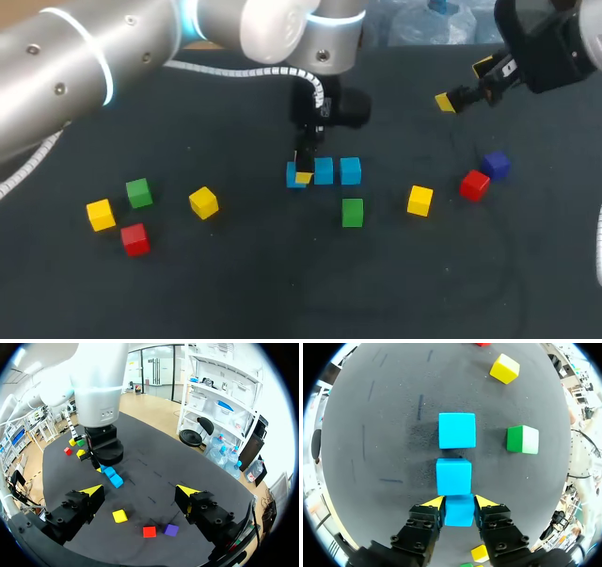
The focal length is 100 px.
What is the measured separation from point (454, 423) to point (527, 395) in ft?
0.472

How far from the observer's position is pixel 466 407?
0.356 feet

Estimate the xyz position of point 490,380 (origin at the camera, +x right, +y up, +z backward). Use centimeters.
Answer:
(4.8, 10.2, -10.6)

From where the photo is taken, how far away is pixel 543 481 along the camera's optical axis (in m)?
0.136

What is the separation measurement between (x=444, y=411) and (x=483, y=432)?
5.0 centimetres

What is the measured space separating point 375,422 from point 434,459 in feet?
0.301

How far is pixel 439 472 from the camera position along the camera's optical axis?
0.279 ft

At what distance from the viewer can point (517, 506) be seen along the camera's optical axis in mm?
134

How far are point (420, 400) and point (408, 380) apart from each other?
0.040m

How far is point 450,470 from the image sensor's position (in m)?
0.086

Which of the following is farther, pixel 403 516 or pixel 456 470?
pixel 403 516

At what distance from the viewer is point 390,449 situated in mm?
106

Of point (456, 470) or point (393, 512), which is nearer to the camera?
point (456, 470)

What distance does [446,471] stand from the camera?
0.086m

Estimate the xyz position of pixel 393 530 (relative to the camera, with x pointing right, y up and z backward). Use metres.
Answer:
(-0.104, -0.126, -0.119)

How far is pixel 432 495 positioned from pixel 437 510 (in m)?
0.044

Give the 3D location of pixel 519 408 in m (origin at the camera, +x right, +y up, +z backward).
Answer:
(0.095, 0.069, -0.114)

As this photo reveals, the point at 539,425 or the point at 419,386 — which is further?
the point at 539,425

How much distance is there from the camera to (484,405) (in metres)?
0.110

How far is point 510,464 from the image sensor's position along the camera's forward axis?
0.122m

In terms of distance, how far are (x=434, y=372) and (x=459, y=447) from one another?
0.349 ft
